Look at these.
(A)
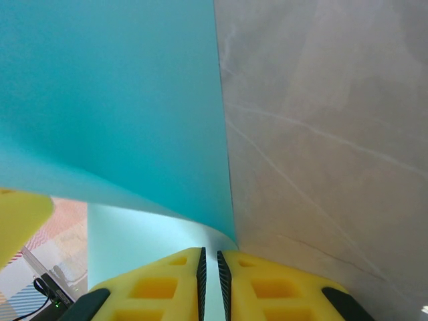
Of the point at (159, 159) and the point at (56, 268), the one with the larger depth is the point at (56, 268).
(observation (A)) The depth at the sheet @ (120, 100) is 7.8 cm.
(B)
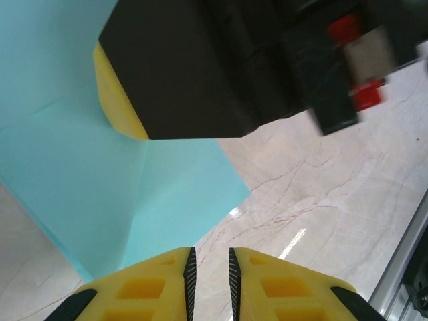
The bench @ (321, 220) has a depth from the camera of 20.5 cm.
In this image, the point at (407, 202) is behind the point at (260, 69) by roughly 21.1 cm.
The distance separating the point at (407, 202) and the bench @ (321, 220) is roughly 15.1 cm.
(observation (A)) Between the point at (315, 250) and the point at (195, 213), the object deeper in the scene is the point at (195, 213).
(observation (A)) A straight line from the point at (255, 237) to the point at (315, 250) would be 1.8 cm long.
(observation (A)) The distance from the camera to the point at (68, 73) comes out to 8.1 cm.
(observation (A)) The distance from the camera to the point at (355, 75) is 4.3 cm.
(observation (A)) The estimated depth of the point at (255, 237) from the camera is 7.6 cm.
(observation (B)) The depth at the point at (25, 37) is 10.4 cm.
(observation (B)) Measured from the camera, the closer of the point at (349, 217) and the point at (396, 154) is the point at (349, 217).
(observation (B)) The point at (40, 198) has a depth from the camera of 10.7 cm.
